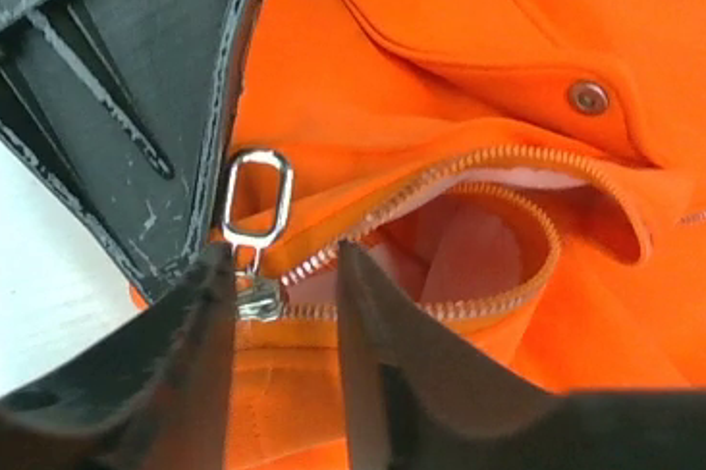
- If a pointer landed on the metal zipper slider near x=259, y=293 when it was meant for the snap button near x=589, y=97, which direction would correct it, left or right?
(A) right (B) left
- (A)
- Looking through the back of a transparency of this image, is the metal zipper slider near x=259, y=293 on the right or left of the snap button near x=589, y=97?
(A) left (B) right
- (B)
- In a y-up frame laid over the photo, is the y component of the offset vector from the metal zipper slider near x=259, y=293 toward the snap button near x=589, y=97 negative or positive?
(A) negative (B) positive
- (B)
